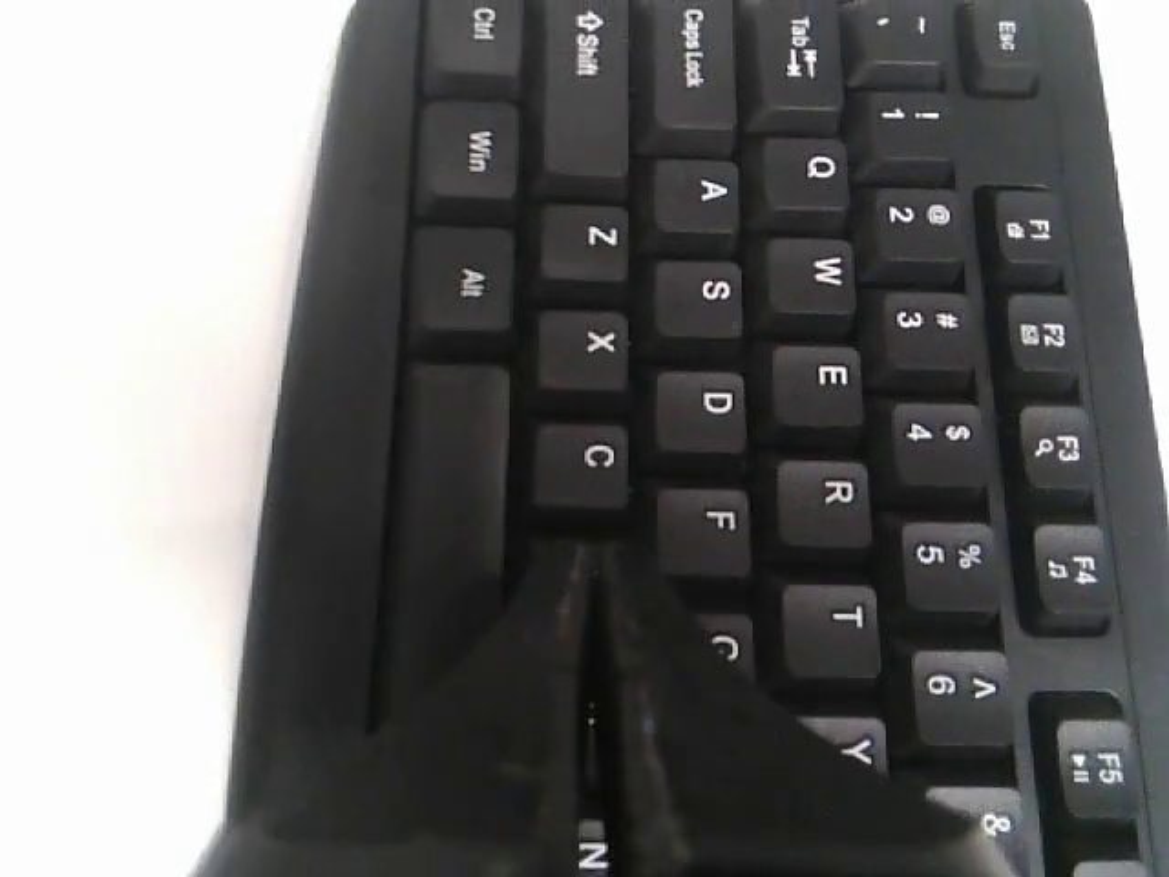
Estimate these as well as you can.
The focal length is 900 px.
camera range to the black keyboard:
5.9 in
